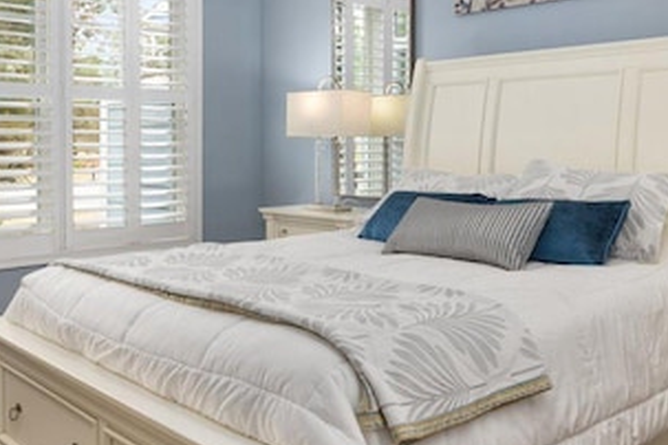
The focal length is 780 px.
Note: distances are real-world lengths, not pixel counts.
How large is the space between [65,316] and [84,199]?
228cm

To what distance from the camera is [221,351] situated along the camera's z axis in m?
1.76

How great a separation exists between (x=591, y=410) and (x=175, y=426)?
106 cm

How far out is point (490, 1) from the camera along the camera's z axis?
3978mm

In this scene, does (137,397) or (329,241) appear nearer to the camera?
(137,397)

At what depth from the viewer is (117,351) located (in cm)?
205

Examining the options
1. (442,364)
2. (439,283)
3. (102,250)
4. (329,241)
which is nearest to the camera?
(442,364)

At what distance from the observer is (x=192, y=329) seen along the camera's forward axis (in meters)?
1.88

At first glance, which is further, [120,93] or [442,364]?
[120,93]

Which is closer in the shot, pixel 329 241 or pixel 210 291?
pixel 210 291

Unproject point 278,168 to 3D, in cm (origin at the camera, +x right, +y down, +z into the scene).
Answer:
(-38, -37, 530)

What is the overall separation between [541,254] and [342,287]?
0.92 meters

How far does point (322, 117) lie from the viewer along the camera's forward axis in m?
4.19

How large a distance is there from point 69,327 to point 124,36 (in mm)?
2780

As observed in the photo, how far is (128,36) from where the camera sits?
4634 mm

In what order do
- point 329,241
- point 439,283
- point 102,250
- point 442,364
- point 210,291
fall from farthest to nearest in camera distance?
point 102,250
point 329,241
point 439,283
point 210,291
point 442,364

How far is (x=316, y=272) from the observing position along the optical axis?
2.34 meters

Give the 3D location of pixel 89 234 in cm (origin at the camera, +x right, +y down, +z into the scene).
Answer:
(-144, 7, 450)

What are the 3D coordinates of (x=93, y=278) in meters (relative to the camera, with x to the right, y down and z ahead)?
(-0.76, 0.18, 2.42)

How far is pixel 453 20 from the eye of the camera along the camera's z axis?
4186 mm

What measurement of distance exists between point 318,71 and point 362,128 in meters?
0.89

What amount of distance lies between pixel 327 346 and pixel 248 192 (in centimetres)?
381

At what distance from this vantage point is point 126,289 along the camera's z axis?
2250mm
